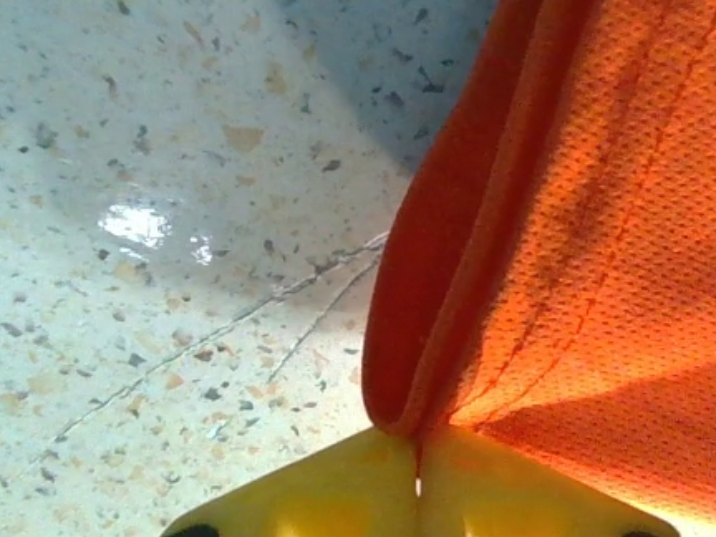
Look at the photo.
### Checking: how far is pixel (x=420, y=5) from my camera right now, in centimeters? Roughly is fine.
It's 9 cm away.

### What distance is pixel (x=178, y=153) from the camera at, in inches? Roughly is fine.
It's 4 in away.

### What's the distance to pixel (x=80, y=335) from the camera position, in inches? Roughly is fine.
Pixel (x=80, y=335) sits about 4 in away.

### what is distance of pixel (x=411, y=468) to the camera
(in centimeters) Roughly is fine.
Somewhere near 8 cm.

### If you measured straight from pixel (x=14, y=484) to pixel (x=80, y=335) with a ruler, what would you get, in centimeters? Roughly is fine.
4 cm

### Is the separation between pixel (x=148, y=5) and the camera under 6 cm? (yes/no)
no

